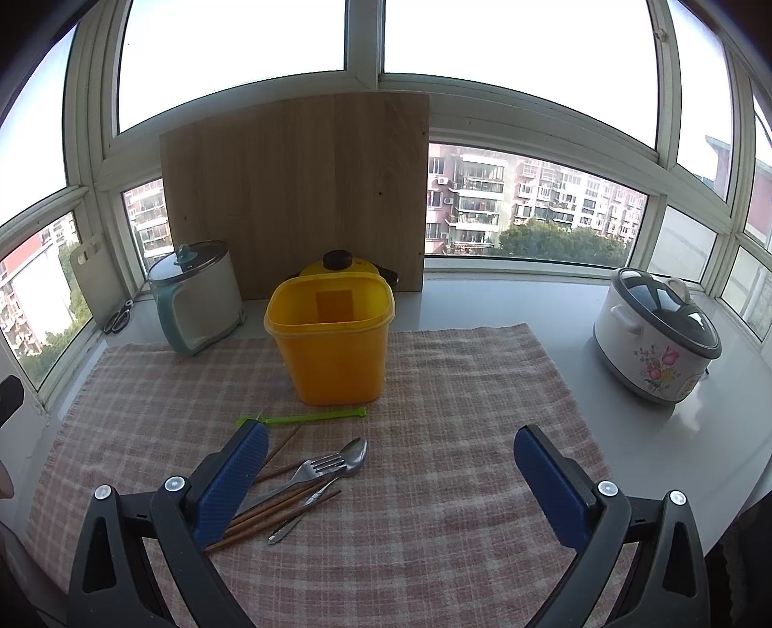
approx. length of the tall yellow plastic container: 17.3 centimetres
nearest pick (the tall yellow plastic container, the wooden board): the tall yellow plastic container
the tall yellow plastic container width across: 12.2 centimetres
